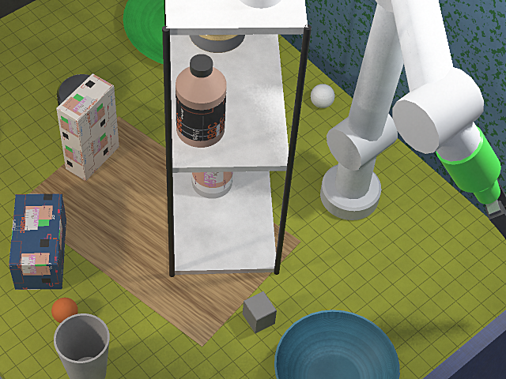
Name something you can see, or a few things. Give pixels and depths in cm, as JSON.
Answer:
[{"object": "box", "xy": [38, 242], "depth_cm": 166.4}, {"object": "cup", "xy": [83, 346], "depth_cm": 161.3}]

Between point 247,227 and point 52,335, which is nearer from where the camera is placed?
point 52,335

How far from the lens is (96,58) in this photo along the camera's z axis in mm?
1983

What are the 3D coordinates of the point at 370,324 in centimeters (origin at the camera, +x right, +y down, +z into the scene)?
(17.6, 20.2, 164.4)

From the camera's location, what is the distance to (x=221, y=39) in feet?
5.23

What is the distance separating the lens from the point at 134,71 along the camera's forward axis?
77.54 inches

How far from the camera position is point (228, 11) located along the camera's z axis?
1.29 metres

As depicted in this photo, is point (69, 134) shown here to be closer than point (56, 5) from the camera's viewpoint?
Yes

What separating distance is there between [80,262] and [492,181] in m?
0.68

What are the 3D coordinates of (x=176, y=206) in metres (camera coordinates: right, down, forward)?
(-0.125, 0.028, 1.790)

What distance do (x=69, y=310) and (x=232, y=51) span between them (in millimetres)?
458

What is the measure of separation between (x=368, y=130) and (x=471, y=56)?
0.21m

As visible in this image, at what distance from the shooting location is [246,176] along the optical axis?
1831 millimetres

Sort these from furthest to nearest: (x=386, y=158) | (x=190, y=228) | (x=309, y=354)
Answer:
(x=386, y=158) → (x=190, y=228) → (x=309, y=354)

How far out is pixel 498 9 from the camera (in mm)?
1587

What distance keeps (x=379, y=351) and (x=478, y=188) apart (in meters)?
0.36

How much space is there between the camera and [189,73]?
1.44 m

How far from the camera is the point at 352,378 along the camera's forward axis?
1636 millimetres
